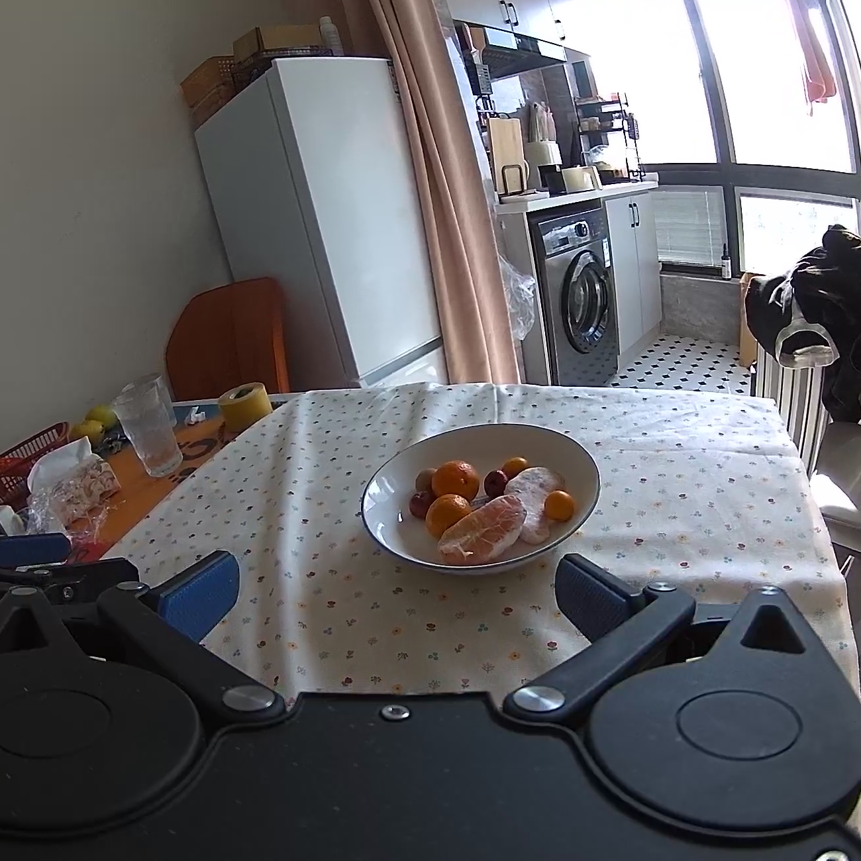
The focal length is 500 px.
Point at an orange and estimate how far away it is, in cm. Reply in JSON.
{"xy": [448, 509], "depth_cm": 39.6}
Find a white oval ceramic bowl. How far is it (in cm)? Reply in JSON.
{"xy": [485, 446], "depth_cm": 49.0}
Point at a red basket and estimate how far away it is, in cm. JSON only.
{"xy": [6, 489], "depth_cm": 67.2}
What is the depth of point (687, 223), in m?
2.272
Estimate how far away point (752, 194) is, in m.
1.865
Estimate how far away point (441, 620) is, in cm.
33.8
